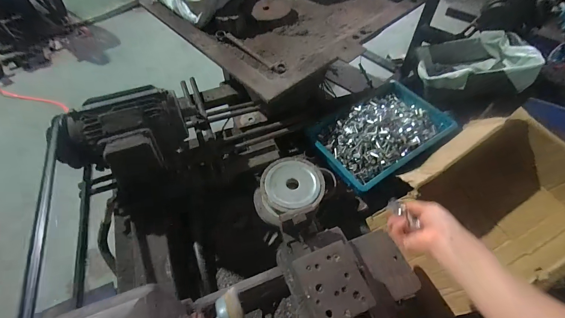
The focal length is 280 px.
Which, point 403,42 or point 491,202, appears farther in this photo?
point 403,42

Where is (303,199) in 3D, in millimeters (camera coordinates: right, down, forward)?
(52, 99, 704)

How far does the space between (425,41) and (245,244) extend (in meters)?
1.377

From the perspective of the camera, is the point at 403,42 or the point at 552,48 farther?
the point at 403,42

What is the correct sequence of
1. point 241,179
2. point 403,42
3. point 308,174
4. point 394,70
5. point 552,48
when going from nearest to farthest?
point 308,174 < point 241,179 < point 552,48 < point 394,70 < point 403,42

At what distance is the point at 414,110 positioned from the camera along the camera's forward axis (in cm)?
86.4

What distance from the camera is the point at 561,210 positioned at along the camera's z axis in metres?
0.674

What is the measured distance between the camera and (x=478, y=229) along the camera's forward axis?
0.833 meters

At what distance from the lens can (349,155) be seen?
78.6cm

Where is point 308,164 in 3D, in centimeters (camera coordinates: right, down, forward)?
(7.1, 1.5, 76.0)

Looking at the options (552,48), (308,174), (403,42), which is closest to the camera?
(308,174)

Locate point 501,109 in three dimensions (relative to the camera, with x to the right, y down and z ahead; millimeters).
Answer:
(773, -176, 1005)

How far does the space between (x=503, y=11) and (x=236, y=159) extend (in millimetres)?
1212

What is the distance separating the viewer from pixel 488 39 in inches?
41.53

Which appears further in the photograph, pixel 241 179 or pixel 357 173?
pixel 241 179

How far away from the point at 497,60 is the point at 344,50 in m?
0.646

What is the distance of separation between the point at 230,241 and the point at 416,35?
146.4 centimetres

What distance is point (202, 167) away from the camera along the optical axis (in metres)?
0.805

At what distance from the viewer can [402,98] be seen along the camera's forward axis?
91.0 centimetres

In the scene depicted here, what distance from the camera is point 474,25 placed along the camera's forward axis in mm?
1264

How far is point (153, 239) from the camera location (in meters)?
0.698

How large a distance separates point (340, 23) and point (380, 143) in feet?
1.674

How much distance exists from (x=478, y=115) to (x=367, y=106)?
471mm
